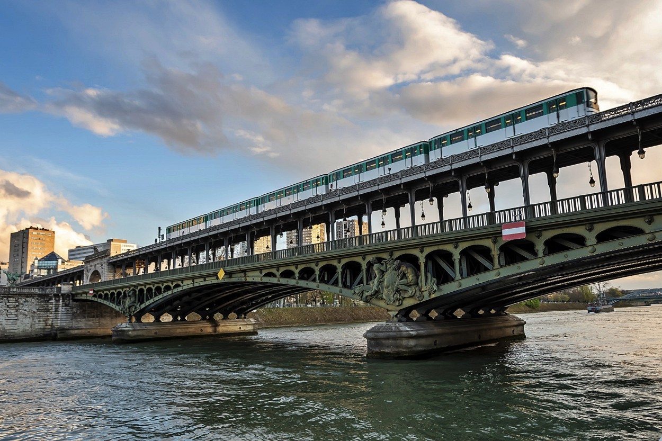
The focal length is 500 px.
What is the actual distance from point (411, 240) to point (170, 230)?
53.1 m

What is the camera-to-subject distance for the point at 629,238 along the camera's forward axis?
22625mm

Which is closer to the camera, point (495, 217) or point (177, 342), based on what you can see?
point (495, 217)

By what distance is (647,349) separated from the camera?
36562mm

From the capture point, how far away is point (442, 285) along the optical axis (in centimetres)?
3058

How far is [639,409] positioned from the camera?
17.8 m

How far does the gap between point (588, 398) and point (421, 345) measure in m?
13.6

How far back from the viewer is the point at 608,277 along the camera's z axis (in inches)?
1624

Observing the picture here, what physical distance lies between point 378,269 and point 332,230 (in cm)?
861

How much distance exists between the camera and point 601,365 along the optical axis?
28906mm

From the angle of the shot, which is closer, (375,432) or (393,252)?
(375,432)

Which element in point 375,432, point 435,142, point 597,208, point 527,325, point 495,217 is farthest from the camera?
point 527,325

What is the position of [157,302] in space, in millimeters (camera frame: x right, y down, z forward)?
(-20529, 9716, 58938)

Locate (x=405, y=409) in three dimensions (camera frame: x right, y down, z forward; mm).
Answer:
(2808, 7084, 18656)

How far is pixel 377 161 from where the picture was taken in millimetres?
41344

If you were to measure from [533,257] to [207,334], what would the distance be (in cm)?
4904

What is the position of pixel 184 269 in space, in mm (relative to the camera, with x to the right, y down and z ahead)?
(-16882, 5678, 57406)

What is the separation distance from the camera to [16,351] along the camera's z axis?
5012 centimetres

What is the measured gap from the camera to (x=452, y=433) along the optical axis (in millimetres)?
15211

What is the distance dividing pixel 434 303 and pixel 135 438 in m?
23.0

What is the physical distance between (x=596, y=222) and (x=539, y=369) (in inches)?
369

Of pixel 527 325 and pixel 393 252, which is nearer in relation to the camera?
pixel 393 252

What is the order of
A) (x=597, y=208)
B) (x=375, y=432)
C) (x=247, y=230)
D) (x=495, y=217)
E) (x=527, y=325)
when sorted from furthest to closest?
(x=527, y=325), (x=247, y=230), (x=495, y=217), (x=597, y=208), (x=375, y=432)
